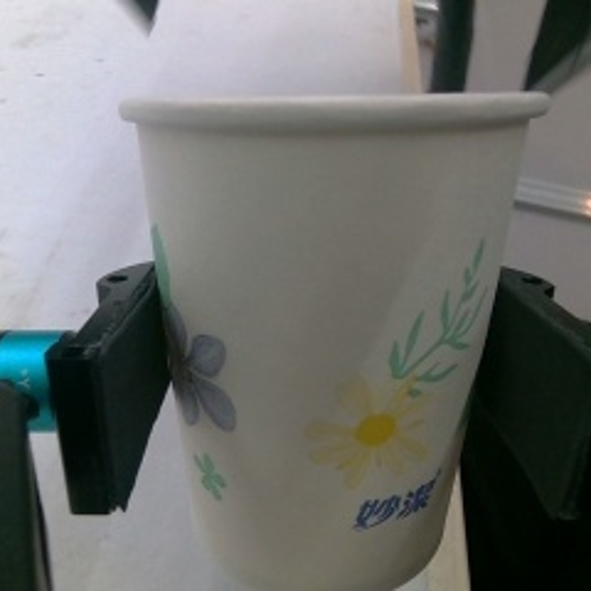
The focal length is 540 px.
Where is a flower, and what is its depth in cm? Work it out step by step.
Pixel: (368, 442)
Endpoints: (306, 435), (414, 430)
Size in the image = √((414 − 306)² + (435 − 430)²) = 108 px
Physical size ≈ 1.7 cm
Distance = focal length × physical size ÷ size in the image = 540 × 1.7 ÷ 108 = 8.5 cm
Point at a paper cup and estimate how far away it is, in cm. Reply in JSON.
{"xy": [331, 200], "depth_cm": 6.6}
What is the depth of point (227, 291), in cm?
7.6
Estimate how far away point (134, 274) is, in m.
0.10
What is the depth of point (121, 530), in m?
0.15
